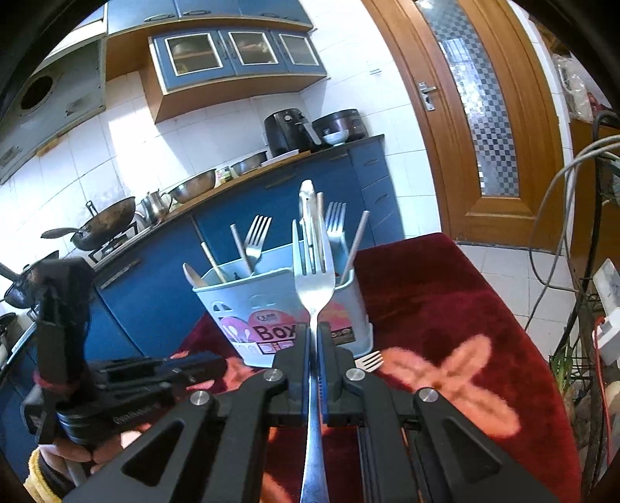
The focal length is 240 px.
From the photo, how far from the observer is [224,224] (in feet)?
2.445

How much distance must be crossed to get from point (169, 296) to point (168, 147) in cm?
84.4

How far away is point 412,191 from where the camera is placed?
55.94 inches

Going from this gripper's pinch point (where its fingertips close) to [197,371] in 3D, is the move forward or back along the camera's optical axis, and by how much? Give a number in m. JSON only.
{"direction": "forward", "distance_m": 0.030}

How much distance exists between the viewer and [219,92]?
0.925 meters

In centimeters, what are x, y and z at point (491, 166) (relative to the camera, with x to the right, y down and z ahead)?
(101.8, -57.4, 95.9)

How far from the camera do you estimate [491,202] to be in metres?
1.062

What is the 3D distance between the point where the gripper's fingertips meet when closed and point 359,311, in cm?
13.3

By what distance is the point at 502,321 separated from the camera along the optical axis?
21.7 cm

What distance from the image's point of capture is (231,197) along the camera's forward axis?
74.6cm

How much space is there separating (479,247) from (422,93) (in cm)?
101.1

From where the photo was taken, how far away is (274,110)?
1.353m

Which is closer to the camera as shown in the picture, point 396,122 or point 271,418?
point 271,418

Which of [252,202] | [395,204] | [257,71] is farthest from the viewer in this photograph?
[395,204]

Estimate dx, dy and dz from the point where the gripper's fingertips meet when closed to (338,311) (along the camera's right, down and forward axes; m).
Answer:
(0.028, 0.008, 0.114)

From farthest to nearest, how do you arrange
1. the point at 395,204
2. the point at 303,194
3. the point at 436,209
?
the point at 395,204 > the point at 436,209 > the point at 303,194

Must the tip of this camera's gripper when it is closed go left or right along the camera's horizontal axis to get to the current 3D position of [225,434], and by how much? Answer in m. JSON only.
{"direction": "left", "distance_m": 0.025}

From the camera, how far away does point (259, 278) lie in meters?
0.232

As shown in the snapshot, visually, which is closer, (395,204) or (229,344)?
(229,344)

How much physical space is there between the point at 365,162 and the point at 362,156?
0.129 feet

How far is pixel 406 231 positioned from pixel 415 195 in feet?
0.970

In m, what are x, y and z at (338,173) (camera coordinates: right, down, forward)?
(0.138, -0.465, 1.097)

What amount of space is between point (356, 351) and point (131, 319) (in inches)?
25.79

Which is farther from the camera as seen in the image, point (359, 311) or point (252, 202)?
point (252, 202)

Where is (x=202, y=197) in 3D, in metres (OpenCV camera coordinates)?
(-0.338, -0.221, 0.663)

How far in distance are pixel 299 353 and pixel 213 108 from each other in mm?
1495

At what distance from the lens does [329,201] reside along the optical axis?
1068 mm
